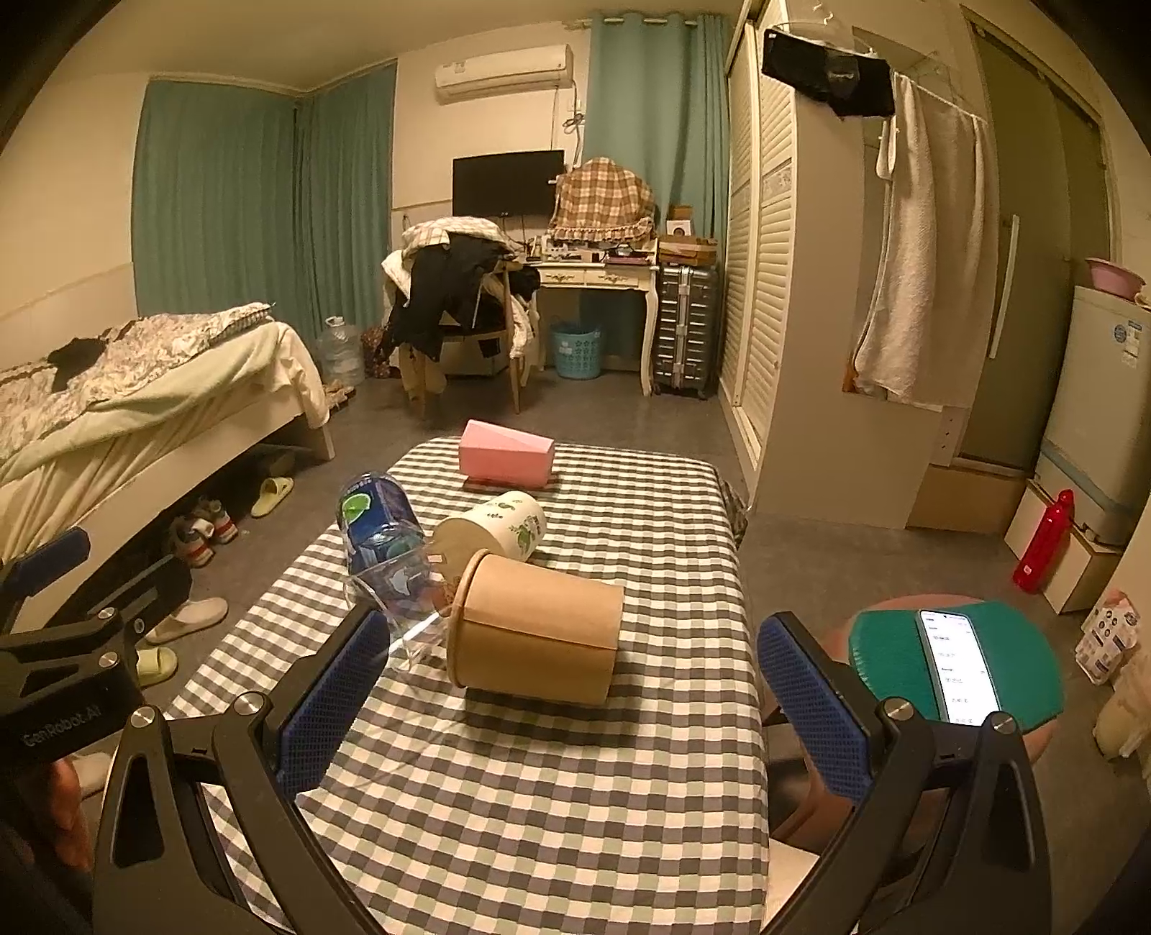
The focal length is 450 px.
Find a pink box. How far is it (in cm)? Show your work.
Position in the image: (508, 454)
Edges: (458, 448), (551, 467)
Span in pixels = sqrt((551 - 458)**2 + (467 - 448)**2) = 95 px
Real span ~ 10.0 cm
Depth = focal length * real span / span in pixels = 450 * 10.0 / 95 = 47.4 cm
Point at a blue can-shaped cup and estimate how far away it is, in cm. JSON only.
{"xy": [378, 522], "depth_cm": 30.2}
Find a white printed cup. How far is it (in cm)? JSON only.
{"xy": [493, 526], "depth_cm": 30.4}
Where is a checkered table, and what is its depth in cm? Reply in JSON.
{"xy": [547, 792], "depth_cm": 19.1}
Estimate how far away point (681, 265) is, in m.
1.99
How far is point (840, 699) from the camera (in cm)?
6.6
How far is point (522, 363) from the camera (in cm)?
212.0
